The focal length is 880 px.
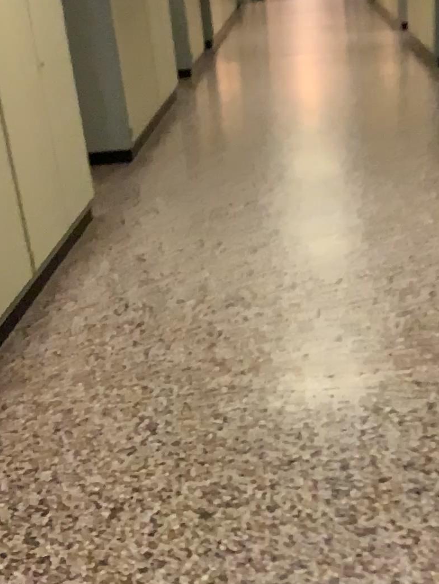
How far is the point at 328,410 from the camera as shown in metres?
2.87

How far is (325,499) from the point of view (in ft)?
7.98

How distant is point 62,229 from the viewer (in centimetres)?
455

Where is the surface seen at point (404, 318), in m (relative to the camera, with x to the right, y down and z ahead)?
(0.74, 0.10, 3.47)

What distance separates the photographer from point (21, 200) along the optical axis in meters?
3.86

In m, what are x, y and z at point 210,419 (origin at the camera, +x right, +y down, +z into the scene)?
(-0.03, 0.42, 2.90)

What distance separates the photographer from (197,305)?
3.83m

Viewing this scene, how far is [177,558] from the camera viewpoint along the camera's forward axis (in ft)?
7.45

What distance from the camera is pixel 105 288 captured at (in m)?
4.14

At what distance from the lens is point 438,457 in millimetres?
2556

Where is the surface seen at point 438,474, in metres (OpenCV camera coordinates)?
(0.63, 0.52, 2.48)

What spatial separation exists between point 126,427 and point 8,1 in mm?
2010

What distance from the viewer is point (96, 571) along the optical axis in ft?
7.43
